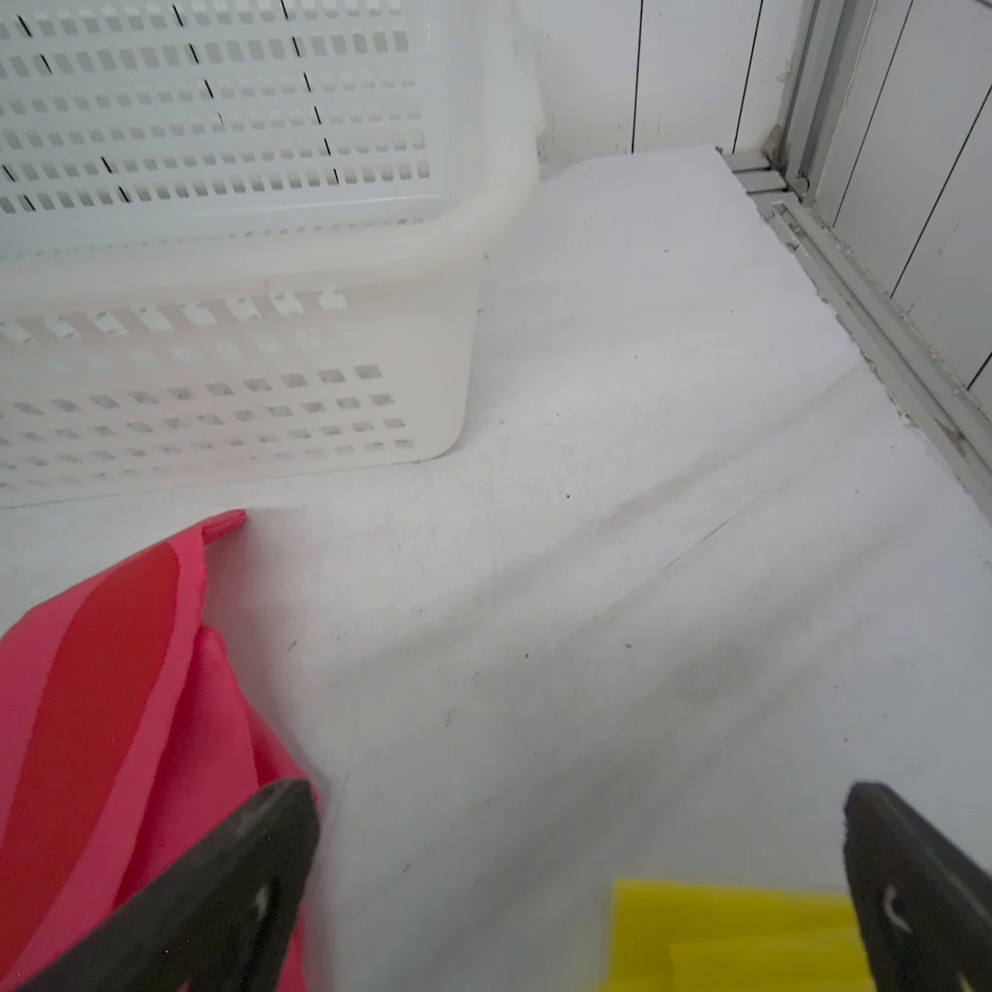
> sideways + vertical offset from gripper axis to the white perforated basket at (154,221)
The gripper should go 26.3 cm to the left and 7.6 cm up.
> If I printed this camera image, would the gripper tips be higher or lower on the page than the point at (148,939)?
The gripper tips are higher in the camera image.
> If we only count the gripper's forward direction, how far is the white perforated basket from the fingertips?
About 30.9 cm along the axis.
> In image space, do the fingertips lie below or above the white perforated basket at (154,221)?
In the picture, the fingertips are below the white perforated basket at (154,221).
